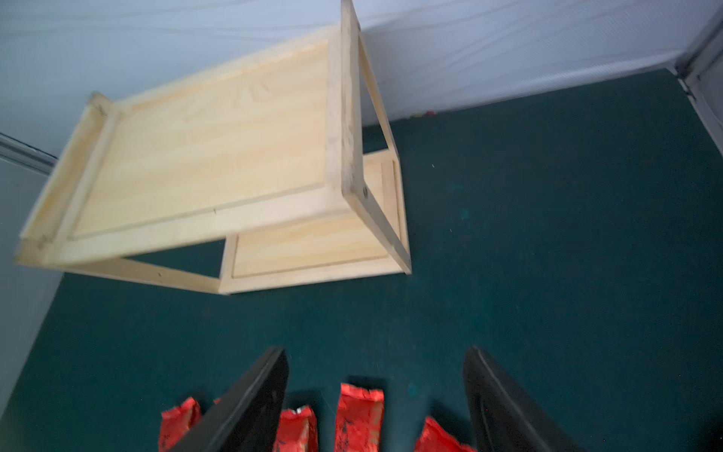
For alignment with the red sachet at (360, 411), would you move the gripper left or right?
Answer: Aligning the TCP with the red sachet at (360, 411) requires a shift to the left.
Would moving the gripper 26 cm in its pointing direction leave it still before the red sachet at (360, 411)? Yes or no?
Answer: no
